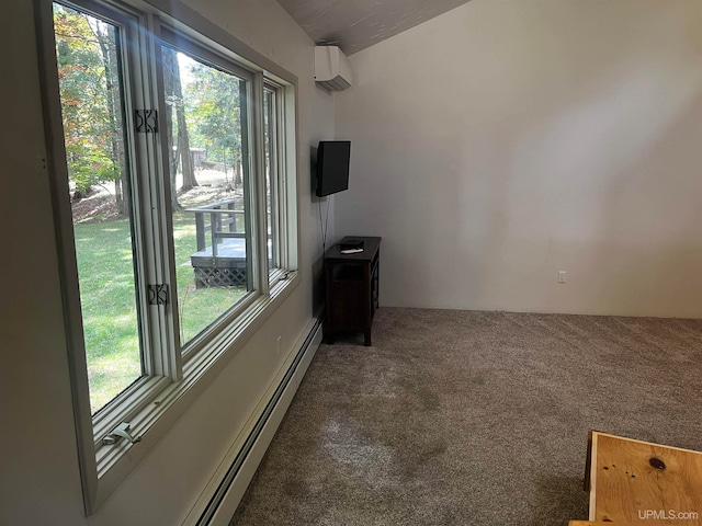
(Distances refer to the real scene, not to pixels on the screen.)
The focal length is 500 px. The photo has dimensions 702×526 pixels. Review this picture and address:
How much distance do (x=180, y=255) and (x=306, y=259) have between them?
1745 millimetres

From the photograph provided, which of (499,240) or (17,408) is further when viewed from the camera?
(499,240)

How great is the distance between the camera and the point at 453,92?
4.37 meters

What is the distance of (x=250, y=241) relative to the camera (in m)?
2.72

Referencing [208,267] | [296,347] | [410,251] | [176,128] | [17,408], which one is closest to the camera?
[17,408]

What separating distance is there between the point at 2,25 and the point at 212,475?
168 centimetres

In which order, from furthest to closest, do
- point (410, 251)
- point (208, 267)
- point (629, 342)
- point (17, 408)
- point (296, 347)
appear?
1. point (410, 251)
2. point (629, 342)
3. point (296, 347)
4. point (208, 267)
5. point (17, 408)

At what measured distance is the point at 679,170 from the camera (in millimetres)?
4262

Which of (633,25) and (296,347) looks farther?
(633,25)

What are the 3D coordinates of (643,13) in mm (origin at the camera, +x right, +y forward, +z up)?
(2375, 4059, 2028)

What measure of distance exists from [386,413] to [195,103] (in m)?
1.93

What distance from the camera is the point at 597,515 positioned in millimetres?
1670

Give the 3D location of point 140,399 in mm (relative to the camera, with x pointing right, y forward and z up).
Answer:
(-662, 1574, -430)

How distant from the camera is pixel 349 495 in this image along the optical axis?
219 cm

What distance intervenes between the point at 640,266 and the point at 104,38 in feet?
14.8

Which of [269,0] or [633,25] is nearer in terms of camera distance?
[269,0]

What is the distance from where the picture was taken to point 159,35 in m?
1.60

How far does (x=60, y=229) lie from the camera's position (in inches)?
42.4

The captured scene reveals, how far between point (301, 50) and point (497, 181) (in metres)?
2.15

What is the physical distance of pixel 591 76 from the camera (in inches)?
166

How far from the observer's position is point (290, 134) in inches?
126

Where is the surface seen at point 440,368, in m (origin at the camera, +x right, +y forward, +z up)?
(0.63, 3.49, -0.74)

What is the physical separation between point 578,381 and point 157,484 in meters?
2.73
